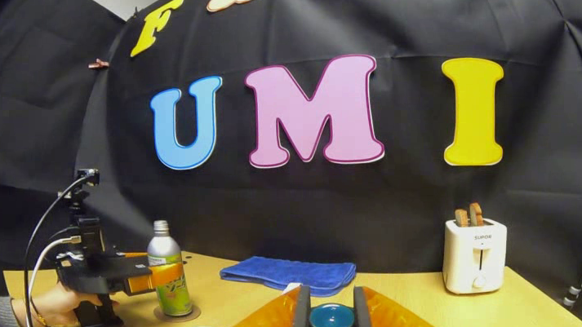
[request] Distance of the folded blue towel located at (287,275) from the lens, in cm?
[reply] 67.4 cm
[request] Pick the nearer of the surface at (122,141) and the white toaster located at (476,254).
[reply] the white toaster located at (476,254)
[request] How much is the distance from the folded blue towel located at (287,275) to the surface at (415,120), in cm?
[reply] 58.7 cm
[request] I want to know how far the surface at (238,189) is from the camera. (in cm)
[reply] 81.7 cm
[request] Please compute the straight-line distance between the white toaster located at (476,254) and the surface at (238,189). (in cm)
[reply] 68.4 cm
